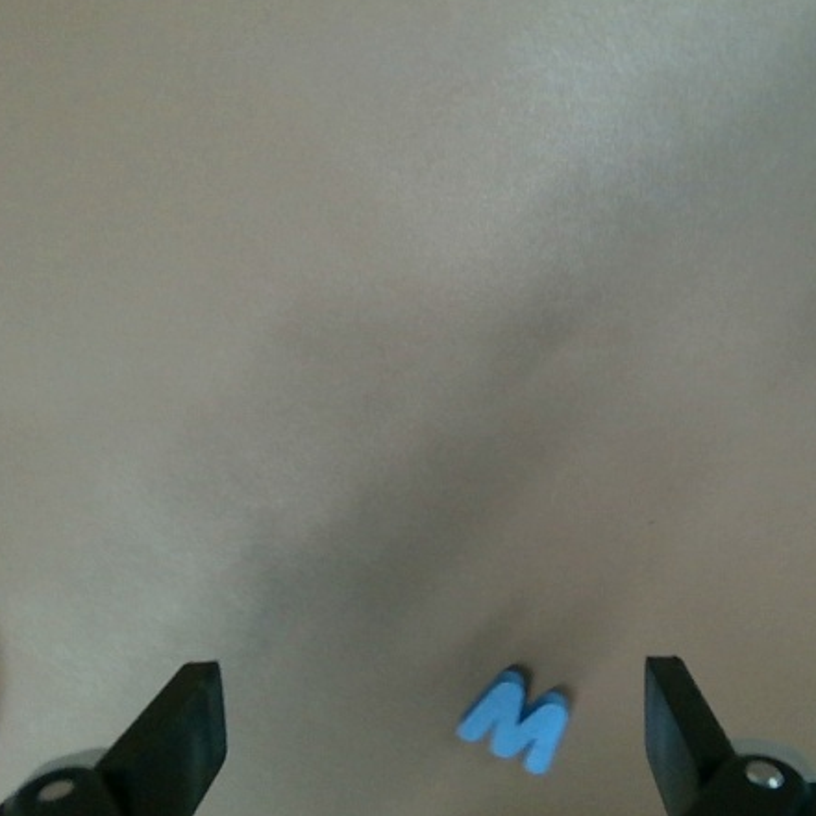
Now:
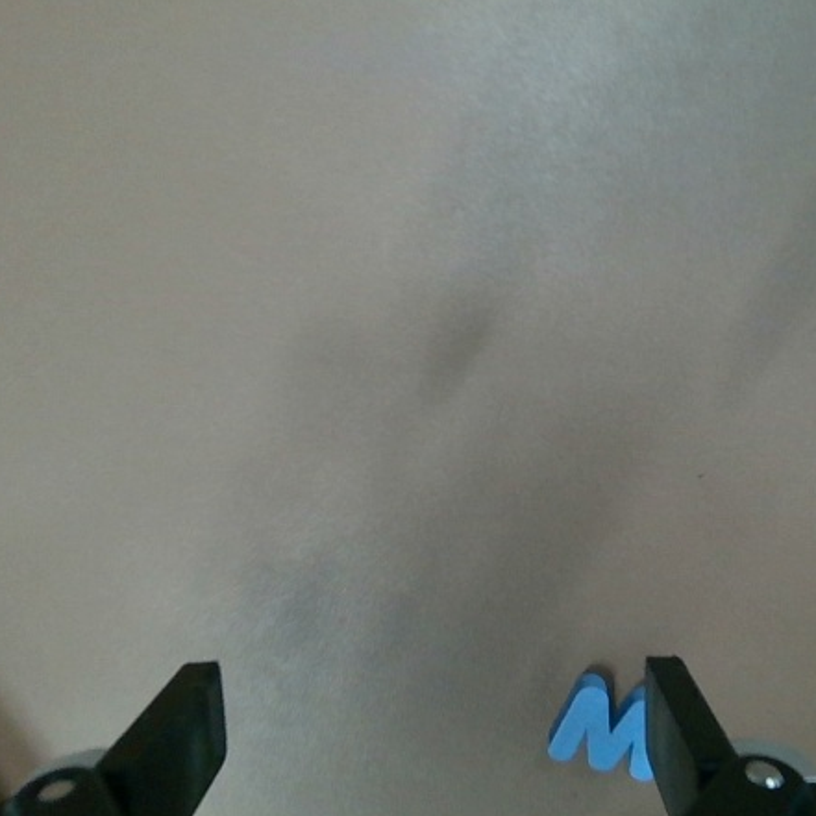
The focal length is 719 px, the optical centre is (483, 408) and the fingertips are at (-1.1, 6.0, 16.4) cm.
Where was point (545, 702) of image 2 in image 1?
[465, 687]
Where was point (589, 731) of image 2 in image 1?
[498, 722]
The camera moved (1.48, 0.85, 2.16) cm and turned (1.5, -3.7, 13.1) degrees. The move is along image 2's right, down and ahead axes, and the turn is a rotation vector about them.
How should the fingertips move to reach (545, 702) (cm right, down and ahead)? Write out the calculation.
In image 1: (465, 687)
Lens distortion: small
Corrected for the turn = (465, 687) rotated by (-1.5, 3.7, -13.1) degrees = (578, 701)
Shift in x = 578 − 545 = 33 px
Pixels from centre = 578 − 483 = 95 px
Depth = (focal length × move right − pixels from centre × move ahead) ÷ shift = (719 × 1.48 − 95 × 2.16) ÷ 33 = (1064.12 − 205.2) ÷ 33 = 858.92 ÷ 33 = 26.0 cm
Right of the camera = (x − centre x) × depth ÷ focal length = (545 − 483) × 26.0 ÷ 719 = 2.2 cm
Down from the camera = (y − centre y) × depth ÷ focal length = (702 − 408) × 26.0 ÷ 719 = 10.6 cm
From the fingertips = (right, down, depth) − fingertips = (2.2, 10.6, 26.0) − (-1.1, 6.0, 16.4) = (3.3, 4.6, 9.6) cm
Between the fingers? no
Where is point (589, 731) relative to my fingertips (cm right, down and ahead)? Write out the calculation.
In image 1: (498, 722)
Lens distortion: small
Corrected for the turn = (498, 722) rotated by (-1.5, 3.7, -13.1) degrees = (619, 730)
Shift in x = 619 − 589 = 30 px
Pixels from centre = 619 − 483 = 136 px
Depth = (focal length × move right − pixels from centre × move ahead) ÷ shift = (719 × 1.48 − 136 × 2.16) ÷ 30 = (1064.12 − 293.76) ÷ 30 = 770.36 ÷ 30 = 25.7 cm
Right of the camera ≈ 3.8 cm
Down from the camera ≈ 11.7 cm
From the fingertips = (right, down, depth) − fingertips = (3.8, 11.7, 25.7) − (-1.1, 6.0, 16.4) = (4.9, 5.7, 9.3) cm
Between the fingers? no
